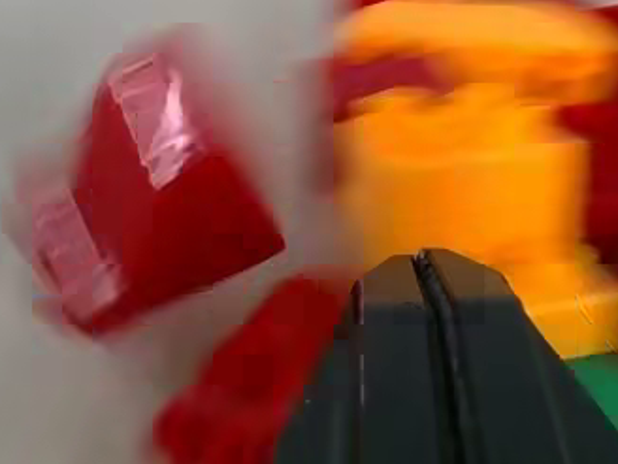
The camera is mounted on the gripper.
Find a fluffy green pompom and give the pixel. Not in this picture.
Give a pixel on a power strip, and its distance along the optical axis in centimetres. Not in frame.
So how far is the surface at x=554, y=219 from the surface at x=153, y=206? (in centimetres) Approximately 6.6 centimeters.
